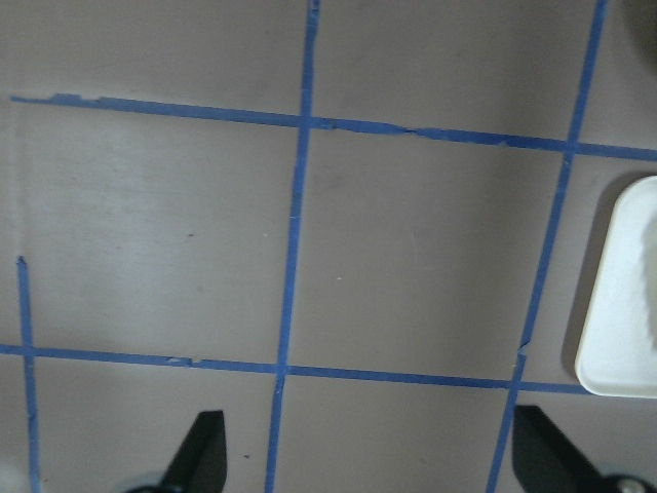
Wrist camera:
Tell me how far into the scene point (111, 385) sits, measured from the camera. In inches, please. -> Roughly 18.6 inches
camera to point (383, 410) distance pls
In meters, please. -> Roughly 0.489 meters
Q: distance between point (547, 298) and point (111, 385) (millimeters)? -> Roughly 436 millimeters
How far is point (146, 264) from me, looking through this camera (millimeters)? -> Roughly 442 millimeters
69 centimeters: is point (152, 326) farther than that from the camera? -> No
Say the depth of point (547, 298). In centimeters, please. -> Roughly 46.1 centimeters
